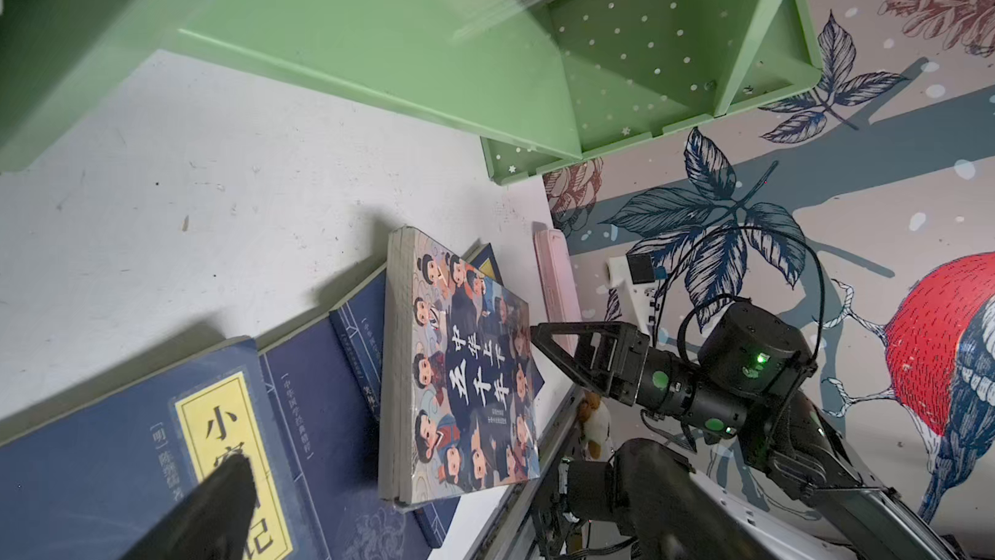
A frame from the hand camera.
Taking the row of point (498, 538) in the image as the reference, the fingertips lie above it.
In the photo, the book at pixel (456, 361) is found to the right of the gripper.
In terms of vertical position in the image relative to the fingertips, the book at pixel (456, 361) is further up.
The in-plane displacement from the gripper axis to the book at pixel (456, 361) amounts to 16 millimetres right and 145 millimetres down.
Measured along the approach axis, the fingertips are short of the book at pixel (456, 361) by 189 millimetres.
